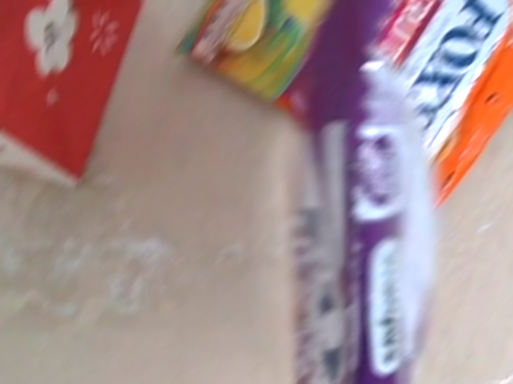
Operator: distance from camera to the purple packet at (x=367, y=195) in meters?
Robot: ~0.085 m
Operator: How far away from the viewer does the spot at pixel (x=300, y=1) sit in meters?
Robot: ~0.305 m
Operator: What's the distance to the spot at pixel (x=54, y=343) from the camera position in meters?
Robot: ~0.315 m
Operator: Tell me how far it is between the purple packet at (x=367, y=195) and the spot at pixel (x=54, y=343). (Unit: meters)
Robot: ~0.270 m
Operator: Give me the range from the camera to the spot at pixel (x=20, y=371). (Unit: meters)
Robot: ~0.314 m
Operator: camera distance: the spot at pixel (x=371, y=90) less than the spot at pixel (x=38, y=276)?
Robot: Yes
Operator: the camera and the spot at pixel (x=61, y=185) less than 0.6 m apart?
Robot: Yes
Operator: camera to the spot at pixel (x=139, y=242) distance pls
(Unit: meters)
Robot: ~0.320 m
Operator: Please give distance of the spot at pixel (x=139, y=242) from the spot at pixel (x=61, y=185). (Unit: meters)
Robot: ~0.053 m
